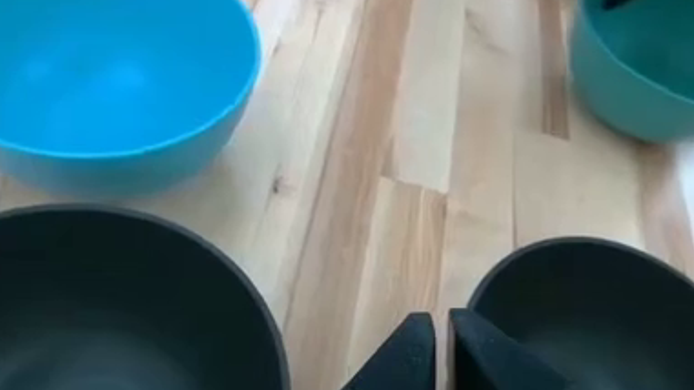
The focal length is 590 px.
Which is it in the photo: is the teal-green bowl at pixel (674, 70) to the left or to the right of the blue bowl at pixel (79, 42)?
Right.

Imagine someone sliding the black bowl at pixel (602, 310) over to the blue bowl at pixel (79, 42). Right or left, in the image?
Left.

If the robot picked up the teal-green bowl at pixel (674, 70) and carried it to the black bowl at pixel (602, 310), would that object end up farther from the camera or closer to it than where it started?
Closer.

Is the black bowl at pixel (602, 310) down or up from the teal-green bowl at pixel (674, 70) as it appears in the image?
Down.

Direction in the image for moving the black bowl at pixel (602, 310) to the blue bowl at pixel (79, 42)? Answer up or down.
Up.

The blue bowl at pixel (79, 42) stays put while the teal-green bowl at pixel (674, 70) is moved to it. Is that move closer to the camera or farther from the camera?
Closer.

